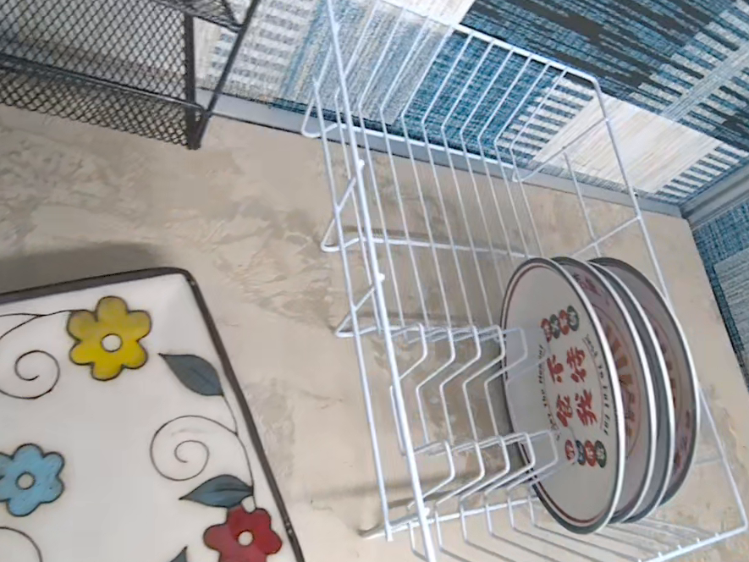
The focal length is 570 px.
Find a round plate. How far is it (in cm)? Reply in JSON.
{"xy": [557, 370], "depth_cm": 45.7}
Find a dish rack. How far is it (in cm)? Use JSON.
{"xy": [438, 112], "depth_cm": 59.3}
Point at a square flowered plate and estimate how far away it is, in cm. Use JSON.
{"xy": [26, 493], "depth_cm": 30.0}
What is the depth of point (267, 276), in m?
0.46
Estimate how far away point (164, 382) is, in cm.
35.6
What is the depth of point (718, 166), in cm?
81.7
